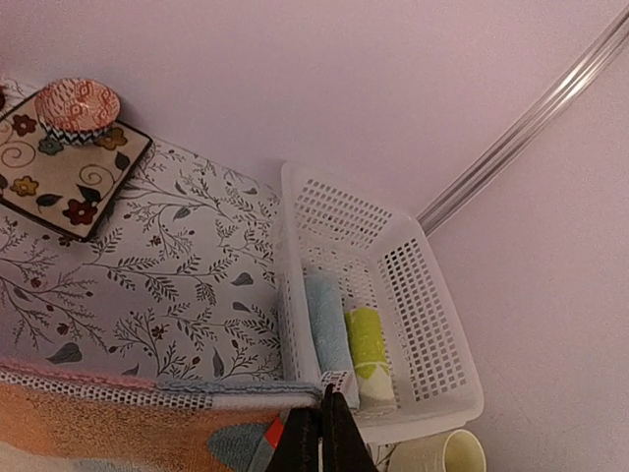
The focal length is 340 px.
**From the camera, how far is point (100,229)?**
32.2 cm

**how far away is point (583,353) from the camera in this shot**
30.2 cm

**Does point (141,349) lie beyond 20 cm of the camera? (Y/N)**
Y

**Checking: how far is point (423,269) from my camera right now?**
49.7 cm

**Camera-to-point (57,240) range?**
28.0 cm

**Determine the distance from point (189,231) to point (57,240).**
16.4 cm

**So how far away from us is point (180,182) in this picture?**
43.7 cm

